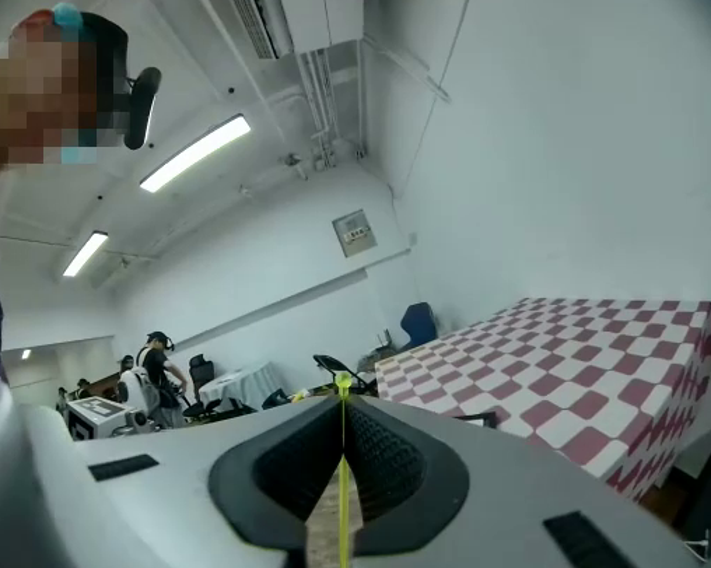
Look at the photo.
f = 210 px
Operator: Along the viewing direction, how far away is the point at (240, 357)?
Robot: 294.1 cm.
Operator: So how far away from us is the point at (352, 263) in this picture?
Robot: 293.6 cm.
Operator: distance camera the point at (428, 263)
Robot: 268.9 cm.
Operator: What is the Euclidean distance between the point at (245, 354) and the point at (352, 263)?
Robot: 215.9 cm.
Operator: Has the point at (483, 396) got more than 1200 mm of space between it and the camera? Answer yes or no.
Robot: No.
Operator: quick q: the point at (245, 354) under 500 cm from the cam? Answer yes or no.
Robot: Yes.
